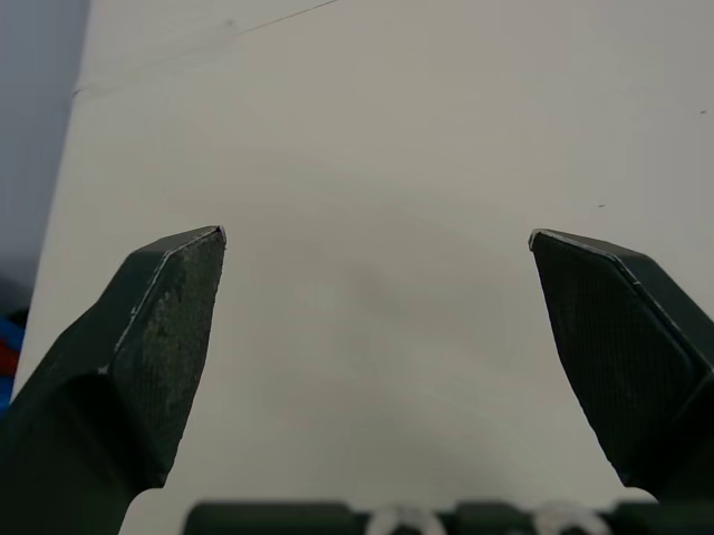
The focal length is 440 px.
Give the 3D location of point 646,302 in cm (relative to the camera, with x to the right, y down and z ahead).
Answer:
(4.2, 0.5, 6.4)

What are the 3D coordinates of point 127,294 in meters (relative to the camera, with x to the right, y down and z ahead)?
(-0.033, 0.004, 0.063)

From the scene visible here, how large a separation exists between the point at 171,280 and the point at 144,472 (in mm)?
29

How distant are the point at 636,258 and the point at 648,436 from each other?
2.8cm

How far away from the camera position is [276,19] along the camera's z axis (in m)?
0.355

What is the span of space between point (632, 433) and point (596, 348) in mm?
14

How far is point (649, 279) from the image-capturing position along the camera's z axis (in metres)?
0.067

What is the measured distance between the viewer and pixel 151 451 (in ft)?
0.207

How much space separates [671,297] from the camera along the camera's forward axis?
0.064 metres

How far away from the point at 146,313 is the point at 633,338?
0.072 metres

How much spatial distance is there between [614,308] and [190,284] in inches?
2.80

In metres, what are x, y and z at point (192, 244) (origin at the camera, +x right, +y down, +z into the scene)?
(-0.030, -0.004, 0.079)

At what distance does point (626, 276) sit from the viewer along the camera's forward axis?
2.69 inches

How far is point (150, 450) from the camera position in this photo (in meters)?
0.063

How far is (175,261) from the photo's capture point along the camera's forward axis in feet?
0.235

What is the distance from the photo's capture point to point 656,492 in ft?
0.207

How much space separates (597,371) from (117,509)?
3.09 inches

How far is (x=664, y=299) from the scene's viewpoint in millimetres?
64
